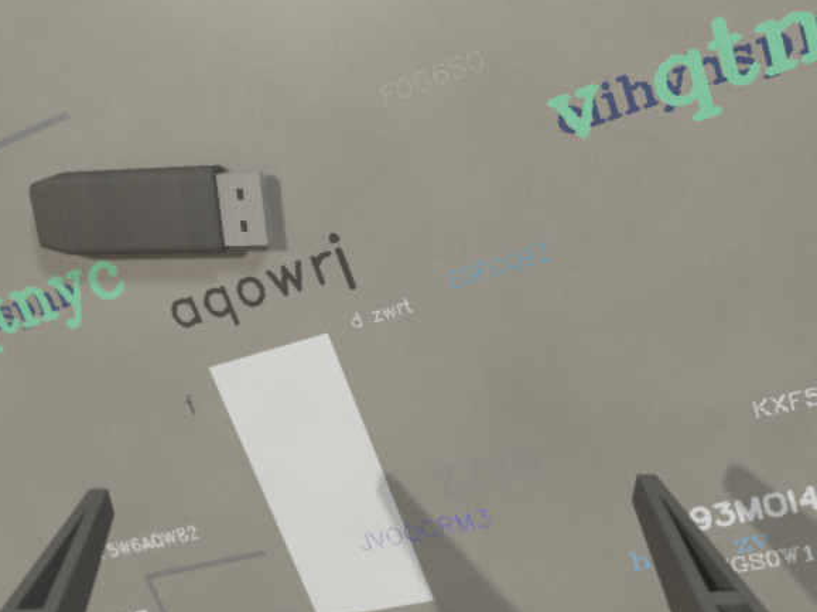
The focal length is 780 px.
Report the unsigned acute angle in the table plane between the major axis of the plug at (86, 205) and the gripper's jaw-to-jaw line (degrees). about 3°
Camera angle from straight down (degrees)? about 21°
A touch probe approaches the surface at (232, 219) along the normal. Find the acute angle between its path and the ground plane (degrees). about 90°
